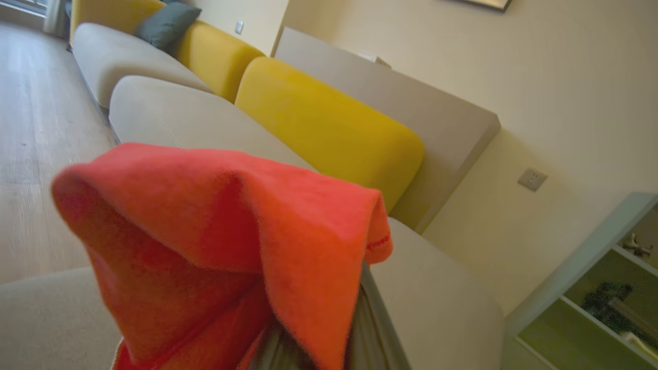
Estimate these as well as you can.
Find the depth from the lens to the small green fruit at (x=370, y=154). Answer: not visible
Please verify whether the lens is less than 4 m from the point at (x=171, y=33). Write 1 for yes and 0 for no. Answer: 1
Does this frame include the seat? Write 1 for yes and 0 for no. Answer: 1
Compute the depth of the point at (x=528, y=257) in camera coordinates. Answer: 1.164 m
